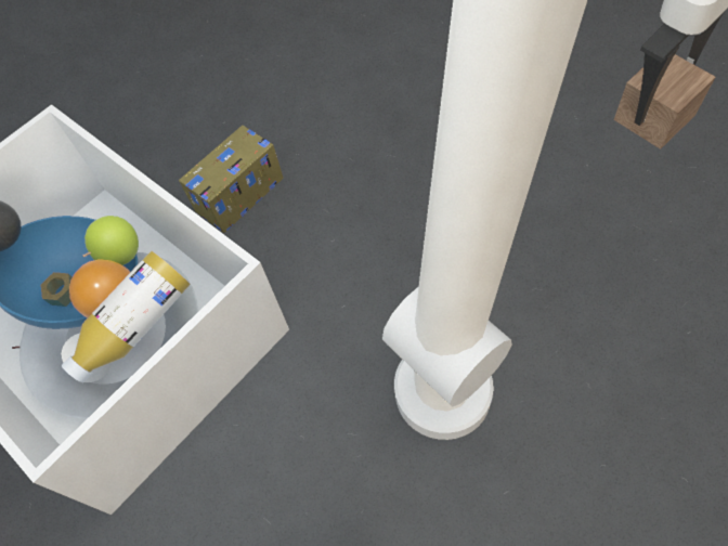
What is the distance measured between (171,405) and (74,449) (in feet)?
0.390

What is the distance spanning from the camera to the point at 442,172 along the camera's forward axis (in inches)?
16.41

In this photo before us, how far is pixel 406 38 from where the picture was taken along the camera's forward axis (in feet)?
3.575

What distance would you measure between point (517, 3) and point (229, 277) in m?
0.581

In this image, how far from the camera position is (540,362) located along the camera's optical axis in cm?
78.0

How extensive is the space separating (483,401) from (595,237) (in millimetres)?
293

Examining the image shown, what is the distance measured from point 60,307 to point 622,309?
72.2 cm

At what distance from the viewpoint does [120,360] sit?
82.0cm

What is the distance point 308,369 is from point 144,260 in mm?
241

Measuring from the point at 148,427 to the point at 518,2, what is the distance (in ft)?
1.894

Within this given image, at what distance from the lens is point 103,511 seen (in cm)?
73.1

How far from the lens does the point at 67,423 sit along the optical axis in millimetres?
787

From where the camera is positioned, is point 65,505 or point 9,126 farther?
point 9,126

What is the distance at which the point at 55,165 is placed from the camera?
0.881 metres

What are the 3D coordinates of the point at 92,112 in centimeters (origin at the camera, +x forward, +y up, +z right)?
(106.6, 27.2, -45.9)

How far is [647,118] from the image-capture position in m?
0.617

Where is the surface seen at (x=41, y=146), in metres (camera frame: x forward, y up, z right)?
(0.848, 0.170, -0.434)

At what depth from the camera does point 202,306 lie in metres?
0.855

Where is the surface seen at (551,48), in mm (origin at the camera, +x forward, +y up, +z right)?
(321, 112, 94)
